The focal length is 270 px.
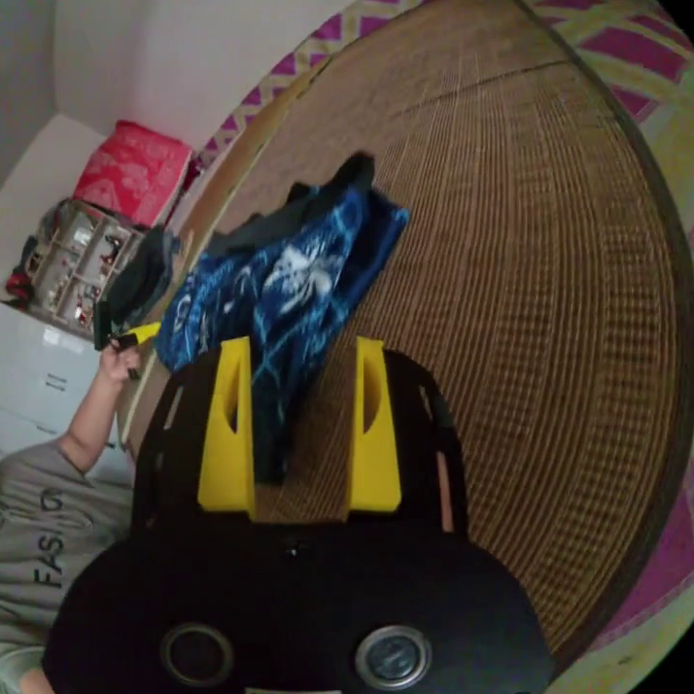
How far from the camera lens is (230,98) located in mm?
1612

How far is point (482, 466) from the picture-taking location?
17.4 centimetres

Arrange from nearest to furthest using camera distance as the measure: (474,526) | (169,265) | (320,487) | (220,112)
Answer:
1. (474,526)
2. (320,487)
3. (169,265)
4. (220,112)

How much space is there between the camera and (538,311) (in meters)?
0.180

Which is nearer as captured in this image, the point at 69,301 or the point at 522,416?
the point at 522,416

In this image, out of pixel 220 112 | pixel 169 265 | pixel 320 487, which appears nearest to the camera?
pixel 320 487

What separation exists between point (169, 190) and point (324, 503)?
10.767 ft

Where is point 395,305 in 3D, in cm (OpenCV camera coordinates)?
(4.8, -4.0, 27.0)

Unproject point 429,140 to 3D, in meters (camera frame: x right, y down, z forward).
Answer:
(0.121, -0.274, 0.304)

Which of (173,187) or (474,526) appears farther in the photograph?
(173,187)

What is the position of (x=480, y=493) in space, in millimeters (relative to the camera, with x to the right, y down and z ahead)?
(96, 100, 167)

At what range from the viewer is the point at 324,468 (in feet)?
0.832

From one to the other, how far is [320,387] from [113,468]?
129.59 inches

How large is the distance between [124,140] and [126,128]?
17.0cm

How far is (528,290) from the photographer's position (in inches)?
7.41

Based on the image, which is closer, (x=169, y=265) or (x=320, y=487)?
(x=320, y=487)

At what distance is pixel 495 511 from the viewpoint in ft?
0.510

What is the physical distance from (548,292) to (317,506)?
0.272 m

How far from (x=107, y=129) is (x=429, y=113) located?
13.303 feet

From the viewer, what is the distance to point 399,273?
0.277 m

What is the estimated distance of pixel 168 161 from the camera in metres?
2.158

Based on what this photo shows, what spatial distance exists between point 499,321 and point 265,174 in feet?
2.580

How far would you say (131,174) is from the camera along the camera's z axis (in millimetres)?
1976
